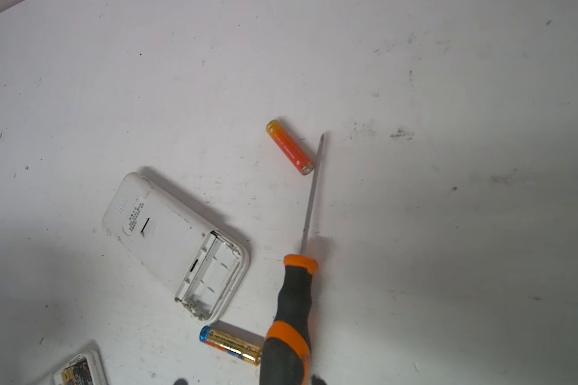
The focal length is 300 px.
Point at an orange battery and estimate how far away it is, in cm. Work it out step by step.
Pixel: (287, 144)
Opposite edges: (269, 122), (310, 172)
Apparent size = sqrt((310 - 269)^2 + (172 - 122)^2) = 65 px
True size: about 4.3 cm
Depth = focal length * true size / apparent size = 300 * 4.3 / 65 = 19.8 cm
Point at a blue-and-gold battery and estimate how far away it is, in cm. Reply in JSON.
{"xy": [213, 337], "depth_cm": 18.9}
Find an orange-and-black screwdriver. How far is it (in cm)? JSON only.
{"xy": [284, 365], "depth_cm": 15.2}
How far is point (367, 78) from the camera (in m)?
0.188
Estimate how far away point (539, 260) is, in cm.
13.4
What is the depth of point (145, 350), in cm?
22.1
